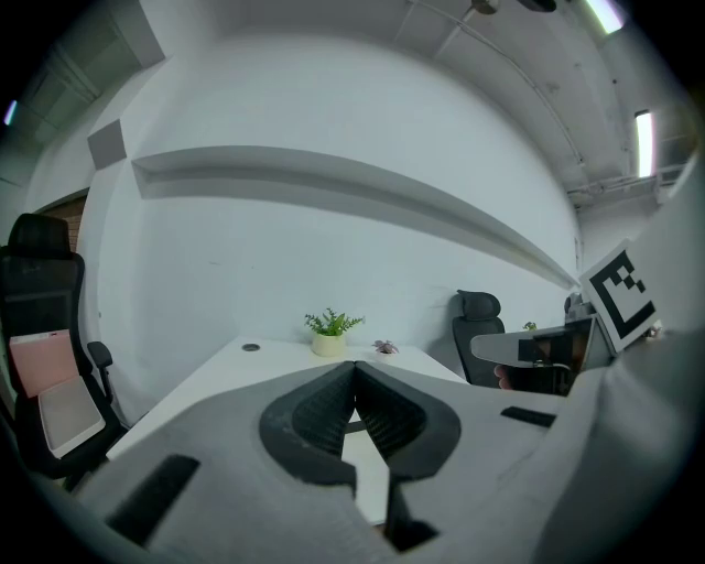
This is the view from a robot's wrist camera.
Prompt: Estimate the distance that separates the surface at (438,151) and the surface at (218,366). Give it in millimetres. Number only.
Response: 1207

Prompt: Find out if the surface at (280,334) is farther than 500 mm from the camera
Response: Yes

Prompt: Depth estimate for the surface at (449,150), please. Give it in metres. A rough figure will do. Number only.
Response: 0.65

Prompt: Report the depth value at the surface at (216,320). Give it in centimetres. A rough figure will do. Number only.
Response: 58

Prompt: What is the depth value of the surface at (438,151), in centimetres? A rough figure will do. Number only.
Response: 63

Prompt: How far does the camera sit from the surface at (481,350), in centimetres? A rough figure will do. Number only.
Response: 14

